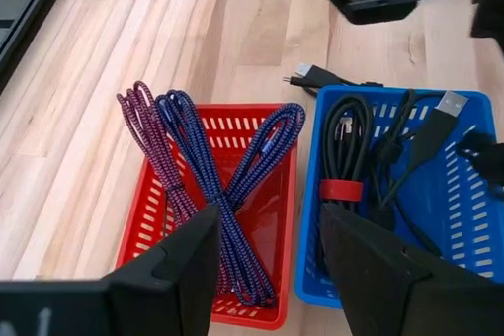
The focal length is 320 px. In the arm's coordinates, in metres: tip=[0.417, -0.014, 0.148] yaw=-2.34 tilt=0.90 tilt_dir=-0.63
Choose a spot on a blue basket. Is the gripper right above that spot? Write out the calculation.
Blue basket: pixel (461, 215)
Where the gripper would land: (289, 276)
Offset right in the image ≈ 0.118 m
Offset up in the image ≈ 0.041 m
Image right, in the arm's axes = (cos(yaw), sin(yaw)) = (cos(-2.34), sin(-2.34)) = (-0.696, -0.718)
Image up, in the arm's axes = (-sin(yaw), cos(yaw)) = (0.718, -0.696)
Move = offset right * image right + offset up * image up = 0.118 * (-0.696, -0.718) + 0.041 * (0.718, -0.696) = (-0.053, -0.113) m
Goal = tip + move = (0.417, -0.014) + (-0.053, -0.113) = (0.364, -0.127) m
Length of the move = sqrt((-0.053)^2 + (-0.113)^2) = 0.125 m
Lined up (within 0.02 m)? 0.125 >= 0.02, so no
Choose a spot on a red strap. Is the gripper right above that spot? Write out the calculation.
Red strap: pixel (342, 190)
Where the gripper would land: (289, 276)
Offset right in the image ≈ 0.038 m
Offset up in the image ≈ 0.054 m
Image right, in the arm's axes = (cos(yaw), sin(yaw)) = (cos(-2.34), sin(-2.34)) = (-0.696, -0.718)
Image up, in the arm's axes = (-sin(yaw), cos(yaw)) = (0.718, -0.696)
Move = offset right * image right + offset up * image up = 0.038 * (-0.696, -0.718) + 0.054 * (0.718, -0.696) = (0.012, -0.065) m
Goal = tip + move = (0.417, -0.014) + (0.012, -0.065) = (0.429, -0.079) m
Length of the move = sqrt(0.012^2 + (-0.065)^2) = 0.066 m
Lined up (within 0.02 m)? 0.066 >= 0.02, so no
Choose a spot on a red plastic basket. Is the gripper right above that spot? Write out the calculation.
Red plastic basket: pixel (232, 121)
Where the gripper would land: (289, 276)
Offset right in the image ≈ -0.038 m
Offset up in the image ≈ 0.122 m
Image right, in the arm's axes = (cos(yaw), sin(yaw)) = (cos(-2.34), sin(-2.34)) = (-0.696, -0.718)
Image up, in the arm's axes = (-sin(yaw), cos(yaw)) = (0.718, -0.696)
Move = offset right * image right + offset up * image up = -0.038 * (-0.696, -0.718) + 0.122 * (0.718, -0.696) = (0.114, -0.058) m
Goal = tip + move = (0.417, -0.014) + (0.114, -0.058) = (0.531, -0.072) m
Length of the move = sqrt(0.114^2 + (-0.058)^2) = 0.128 m
Lined up (within 0.02 m)? 0.128 >= 0.02, so no
